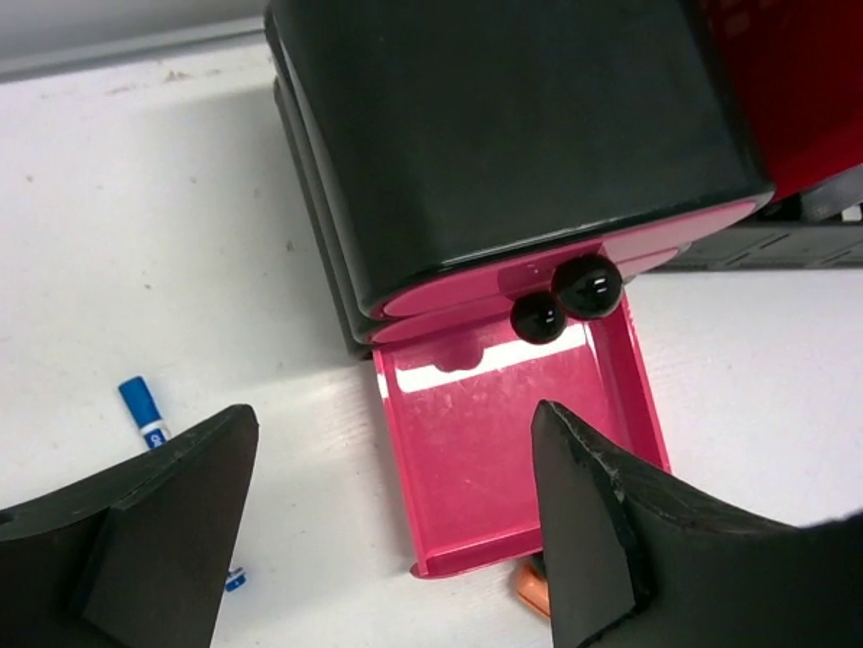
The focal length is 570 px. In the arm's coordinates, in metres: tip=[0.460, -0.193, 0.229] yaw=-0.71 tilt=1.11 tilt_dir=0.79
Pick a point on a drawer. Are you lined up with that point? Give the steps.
Drawer: pixel (516, 434)
Where the gripper would land if lowered vertically: (351, 456)
Offset right in the image: about 0.110 m
Offset up in the image: about 0.014 m
Image right, in the arm's axes = (cos(yaw), sin(yaw)) = (cos(-0.71), sin(-0.71)) = (0.758, -0.652)
Image up, in the arm's axes = (-sin(yaw), cos(yaw)) = (0.652, 0.758)
Move = offset right * image right + offset up * image up = 0.110 * (0.758, -0.652) + 0.014 * (0.652, 0.758) = (0.093, -0.061) m
New position = tip + move = (0.460, -0.193) + (0.093, -0.061) = (0.553, -0.254) m
Length of the move = sqrt(0.093^2 + (-0.061)^2) = 0.111 m
Lined up (within 0.02 m)? 0.111 >= 0.02, so no
